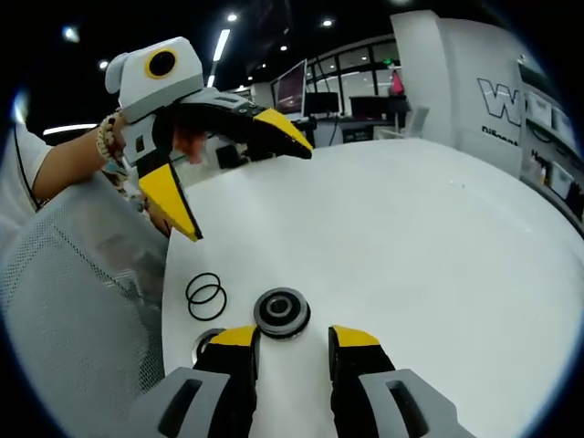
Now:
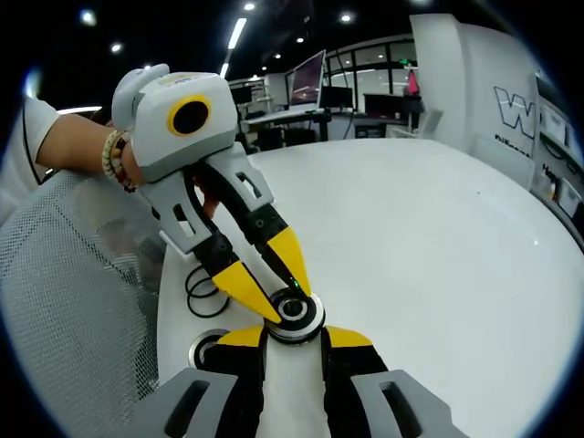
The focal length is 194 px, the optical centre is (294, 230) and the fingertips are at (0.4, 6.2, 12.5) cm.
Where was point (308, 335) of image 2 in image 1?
[295, 329]
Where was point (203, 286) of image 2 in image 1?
[203, 293]
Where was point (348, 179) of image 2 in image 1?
[335, 183]
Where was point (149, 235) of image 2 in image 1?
[148, 250]
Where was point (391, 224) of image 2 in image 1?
[376, 223]
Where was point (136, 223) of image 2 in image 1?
[135, 238]
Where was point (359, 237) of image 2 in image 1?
[346, 236]
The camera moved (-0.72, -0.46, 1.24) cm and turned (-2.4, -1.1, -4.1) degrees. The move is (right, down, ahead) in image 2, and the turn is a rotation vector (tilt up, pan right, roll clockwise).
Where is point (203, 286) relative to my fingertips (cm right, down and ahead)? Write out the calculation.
Match in image 1: (203, 293)
Lens distortion: too large to triangulate
Estimated depth ≈ 16.5 cm
Right of the camera ≈ -8.7 cm
Down from the camera ≈ 5.4 cm
From the fingertips = (right, down, depth) - fingertips = (-8.7, 5.4, 16.5) - (0.4, 6.2, 12.5) = (-9.1, -0.8, 4.0) cm
Would closing now pinch that exact spot? no
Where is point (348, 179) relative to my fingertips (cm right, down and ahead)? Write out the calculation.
Match in image 1: (335, 183)
Lens distortion: small
Without the rotation = (335, 183) rotated by (2.4, 1.1, 4.1) degrees = (343, 177)
Shift in x = 343 - 348 = -5 px, too small to triangulate
Estimated depth ≈ 31.2 cm
Right of the camera ≈ 9.1 cm
Down from the camera ≈ -8.8 cm
From the fingertips = (right, down, depth) - fingertips = (9.1, -8.8, 31.2) - (0.4, 6.2, 12.5) = (8.7, -15.0, 18.7) cm
Would closing now pinch that exact spot? no
